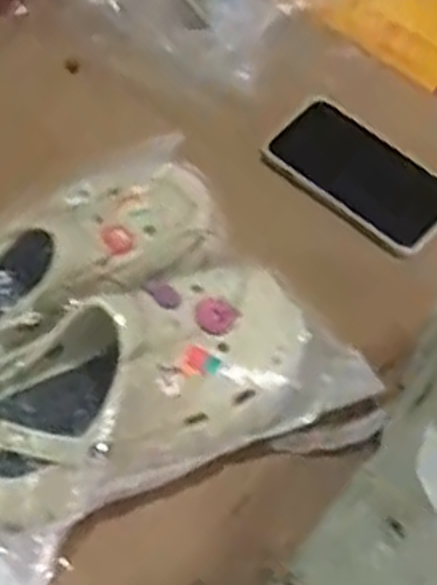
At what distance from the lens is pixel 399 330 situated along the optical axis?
75.5 cm

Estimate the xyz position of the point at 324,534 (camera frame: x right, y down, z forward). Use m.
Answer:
(0.072, 0.165, 0.628)

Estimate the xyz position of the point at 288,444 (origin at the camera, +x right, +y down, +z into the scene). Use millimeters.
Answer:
(52, 111, 681)

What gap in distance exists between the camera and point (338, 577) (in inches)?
23.91

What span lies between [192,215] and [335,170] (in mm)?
174

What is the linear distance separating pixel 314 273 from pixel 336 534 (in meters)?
0.25

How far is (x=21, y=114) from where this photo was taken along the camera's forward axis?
2.905 feet

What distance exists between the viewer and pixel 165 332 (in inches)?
24.22

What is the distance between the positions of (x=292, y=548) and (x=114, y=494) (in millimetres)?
132

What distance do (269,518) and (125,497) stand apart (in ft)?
0.34

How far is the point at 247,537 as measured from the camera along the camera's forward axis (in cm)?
64.9

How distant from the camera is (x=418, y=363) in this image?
697 millimetres

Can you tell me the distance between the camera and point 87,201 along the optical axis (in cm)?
69.9

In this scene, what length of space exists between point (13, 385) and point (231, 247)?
258 millimetres

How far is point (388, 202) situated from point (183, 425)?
0.903 feet

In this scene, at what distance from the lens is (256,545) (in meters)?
0.65

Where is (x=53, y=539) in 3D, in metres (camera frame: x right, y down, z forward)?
(-0.110, 0.164, 0.605)

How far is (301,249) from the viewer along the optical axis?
80.3cm
